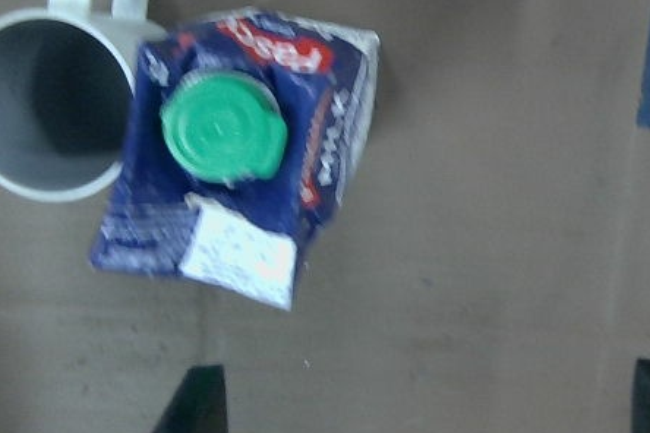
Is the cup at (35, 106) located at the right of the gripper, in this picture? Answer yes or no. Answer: no
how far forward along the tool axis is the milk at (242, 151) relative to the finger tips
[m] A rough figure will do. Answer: approx. 0.07 m
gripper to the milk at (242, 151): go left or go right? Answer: left
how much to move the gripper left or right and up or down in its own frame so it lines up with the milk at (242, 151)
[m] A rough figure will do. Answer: 0.06 m left; 0.05 m up
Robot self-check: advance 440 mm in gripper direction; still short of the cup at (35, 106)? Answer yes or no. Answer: no
